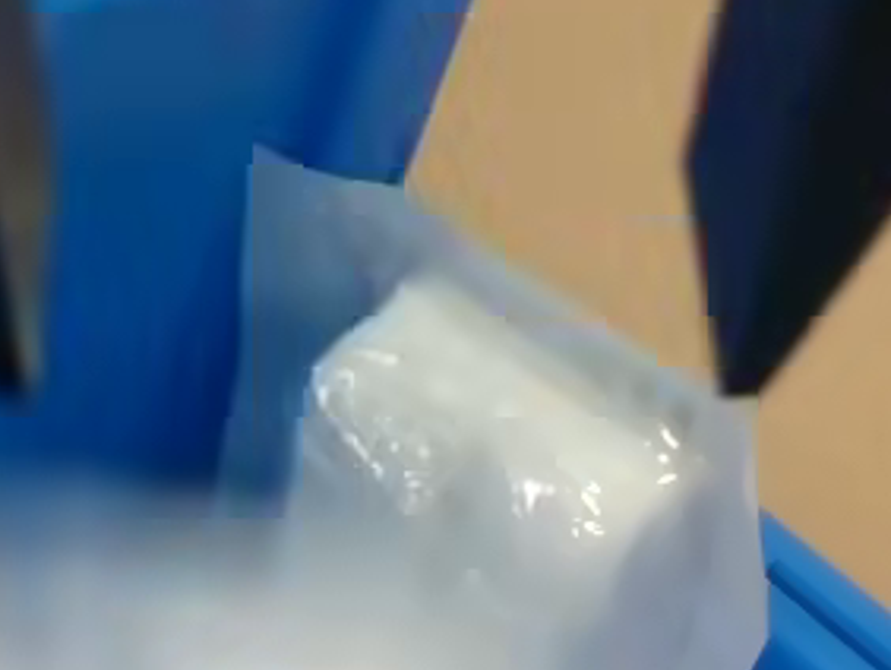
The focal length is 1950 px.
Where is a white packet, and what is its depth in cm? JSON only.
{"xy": [567, 485], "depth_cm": 24.2}
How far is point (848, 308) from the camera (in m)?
0.35
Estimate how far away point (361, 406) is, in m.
0.25
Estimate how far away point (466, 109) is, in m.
0.38
